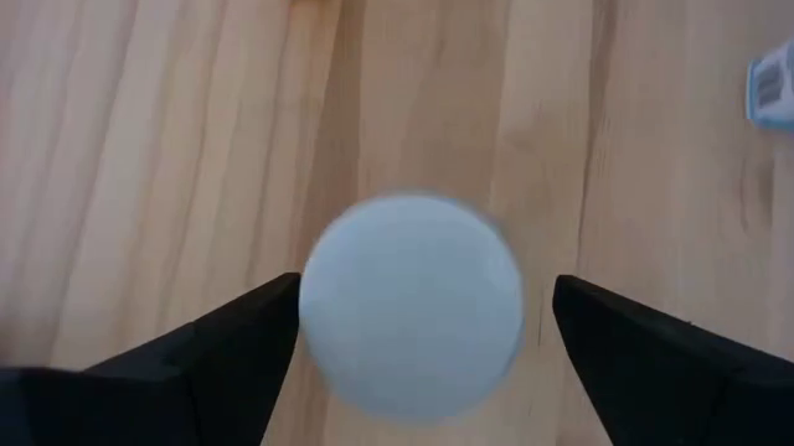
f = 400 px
For the white-capped bottle at (412, 304), what's the left/right correction for the gripper?
left by 0.3 inches

